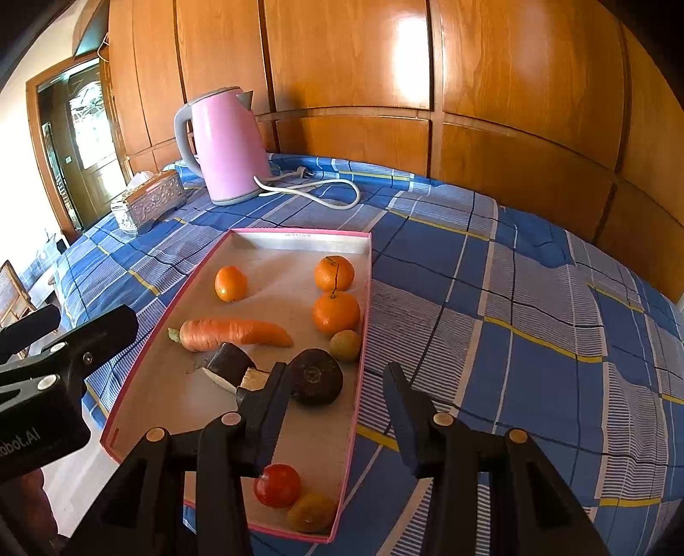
viewer distance to the surface at (505, 398)	0.176 m
depth reading for the surface at (344, 315)	0.215 m
the surface at (277, 480) distance from the surface at (528, 288)	0.333 m
